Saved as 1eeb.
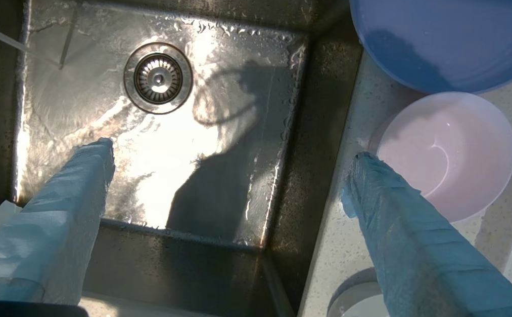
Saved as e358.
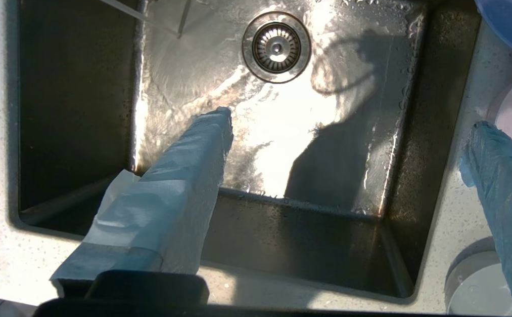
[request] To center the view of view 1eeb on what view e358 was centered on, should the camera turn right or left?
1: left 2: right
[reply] 1
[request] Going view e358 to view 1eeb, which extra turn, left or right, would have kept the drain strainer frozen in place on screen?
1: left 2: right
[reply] 1
